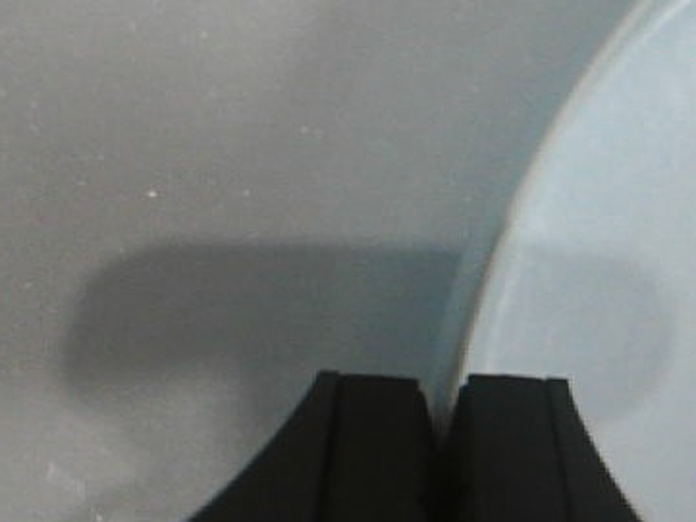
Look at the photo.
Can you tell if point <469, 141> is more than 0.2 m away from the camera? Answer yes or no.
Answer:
No.
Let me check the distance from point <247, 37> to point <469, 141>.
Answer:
Around 0.036 m.
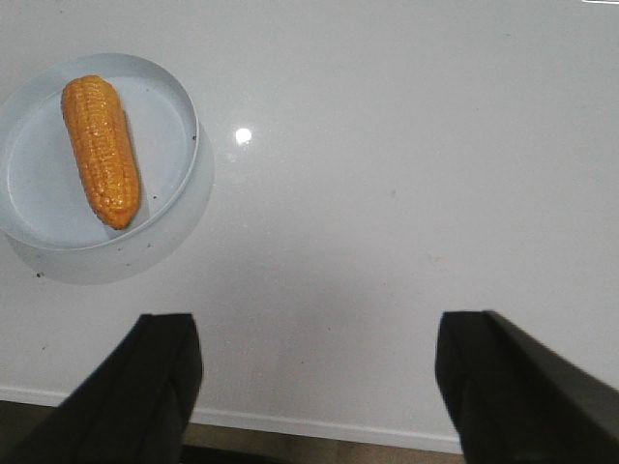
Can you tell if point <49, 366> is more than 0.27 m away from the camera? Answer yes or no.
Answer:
Yes.
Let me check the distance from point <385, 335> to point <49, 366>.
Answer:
Around 0.245 m.
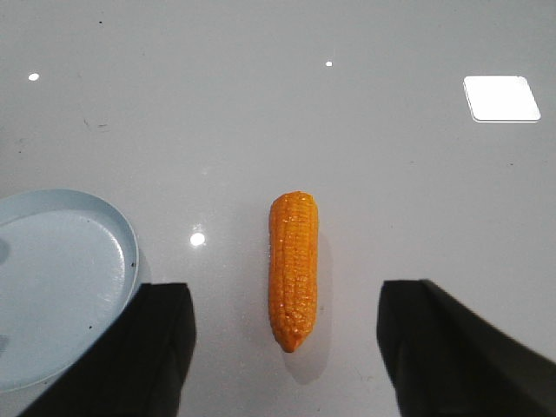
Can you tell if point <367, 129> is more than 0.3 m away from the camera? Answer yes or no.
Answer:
Yes.
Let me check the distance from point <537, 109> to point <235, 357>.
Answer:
Around 0.420 m.
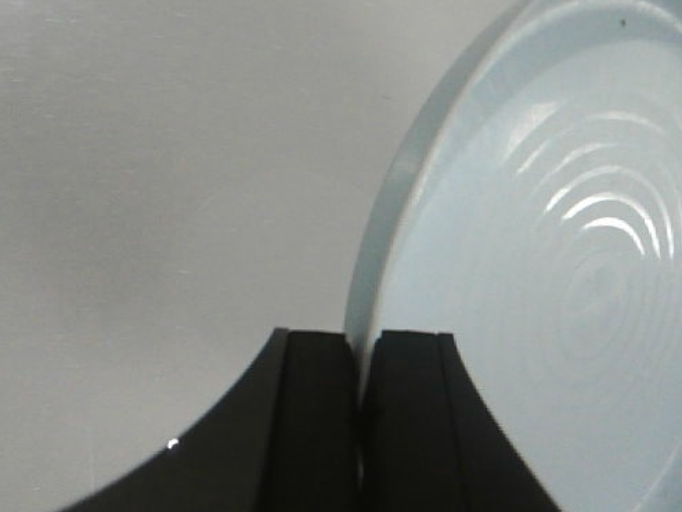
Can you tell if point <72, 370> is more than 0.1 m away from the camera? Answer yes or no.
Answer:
Yes.
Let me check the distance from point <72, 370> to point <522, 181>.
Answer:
Around 0.210 m.
